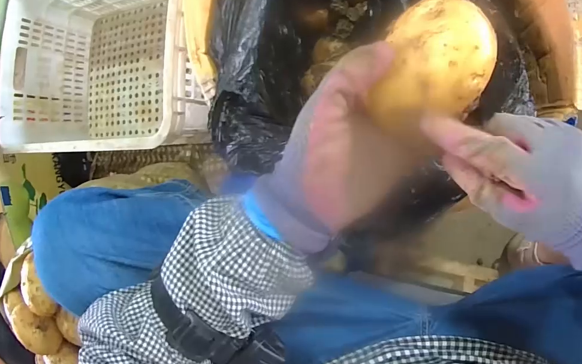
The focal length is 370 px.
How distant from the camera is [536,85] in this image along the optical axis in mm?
337

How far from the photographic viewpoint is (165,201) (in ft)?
1.151

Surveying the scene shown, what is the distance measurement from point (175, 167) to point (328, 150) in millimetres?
596

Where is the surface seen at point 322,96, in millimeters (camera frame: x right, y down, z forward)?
(18, -50, 213)

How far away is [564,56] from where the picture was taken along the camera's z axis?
26.9cm

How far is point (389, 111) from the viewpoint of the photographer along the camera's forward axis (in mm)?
225

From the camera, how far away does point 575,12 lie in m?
0.238

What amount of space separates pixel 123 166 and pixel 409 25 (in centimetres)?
83.1

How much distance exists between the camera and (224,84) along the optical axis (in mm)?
346

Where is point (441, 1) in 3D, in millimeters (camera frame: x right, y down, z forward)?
(95, -119, 206)

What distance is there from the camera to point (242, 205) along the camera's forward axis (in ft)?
0.799

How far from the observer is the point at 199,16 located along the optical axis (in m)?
0.363

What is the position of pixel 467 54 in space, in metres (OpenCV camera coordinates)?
(0.107, -0.078, 0.197)

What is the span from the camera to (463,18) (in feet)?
0.635
